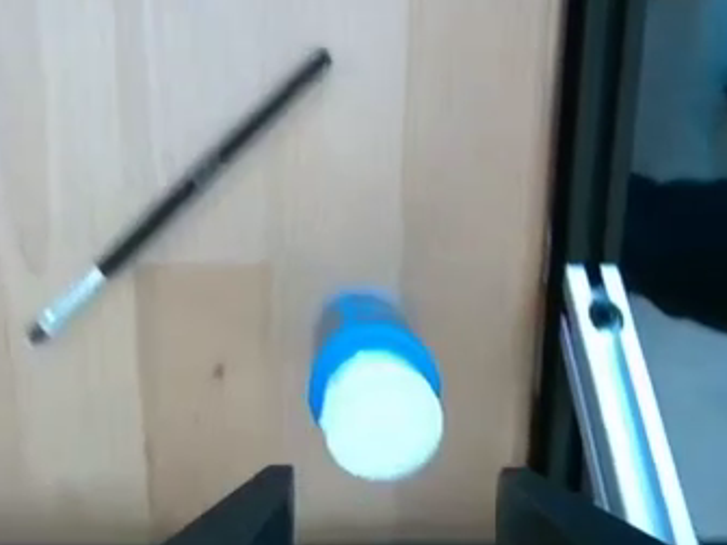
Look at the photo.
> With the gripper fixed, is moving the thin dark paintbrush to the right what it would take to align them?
Yes.
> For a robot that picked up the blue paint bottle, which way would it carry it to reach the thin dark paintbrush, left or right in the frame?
Left.
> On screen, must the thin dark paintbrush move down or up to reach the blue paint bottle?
Down.
